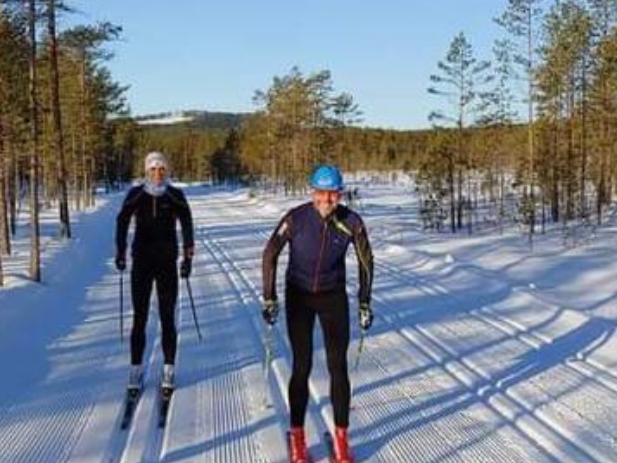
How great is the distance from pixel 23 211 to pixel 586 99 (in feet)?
111

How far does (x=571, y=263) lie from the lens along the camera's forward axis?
2006cm

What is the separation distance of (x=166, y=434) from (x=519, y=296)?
9075 mm

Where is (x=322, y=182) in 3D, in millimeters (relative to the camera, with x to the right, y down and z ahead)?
(90, -356, 5637)

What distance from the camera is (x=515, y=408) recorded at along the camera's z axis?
7261mm

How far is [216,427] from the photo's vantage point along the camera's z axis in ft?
21.0

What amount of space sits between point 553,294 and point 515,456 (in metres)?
9.46

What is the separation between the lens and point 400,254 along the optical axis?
71.6 feet

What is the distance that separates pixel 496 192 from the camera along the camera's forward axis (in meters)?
54.5

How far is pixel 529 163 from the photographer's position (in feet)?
115

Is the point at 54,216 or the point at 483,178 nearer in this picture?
the point at 54,216

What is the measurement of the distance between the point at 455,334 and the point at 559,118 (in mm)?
36945

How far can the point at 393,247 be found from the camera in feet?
75.6

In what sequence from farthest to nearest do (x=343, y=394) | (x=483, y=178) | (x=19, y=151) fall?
(x=483, y=178)
(x=19, y=151)
(x=343, y=394)

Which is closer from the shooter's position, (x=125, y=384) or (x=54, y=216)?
(x=125, y=384)

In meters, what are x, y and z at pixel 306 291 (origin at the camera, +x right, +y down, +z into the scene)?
(-0.02, 0.46, 5.82)

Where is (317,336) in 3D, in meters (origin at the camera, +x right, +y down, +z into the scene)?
(0.10, 1.42, 10.34)

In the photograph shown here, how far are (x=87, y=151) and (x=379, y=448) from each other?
43943mm

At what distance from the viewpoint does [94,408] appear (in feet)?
22.5

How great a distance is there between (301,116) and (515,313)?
58.6 metres

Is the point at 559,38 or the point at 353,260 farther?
the point at 559,38

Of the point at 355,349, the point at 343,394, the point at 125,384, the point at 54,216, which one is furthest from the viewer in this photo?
the point at 54,216

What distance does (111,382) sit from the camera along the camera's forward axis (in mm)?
7760
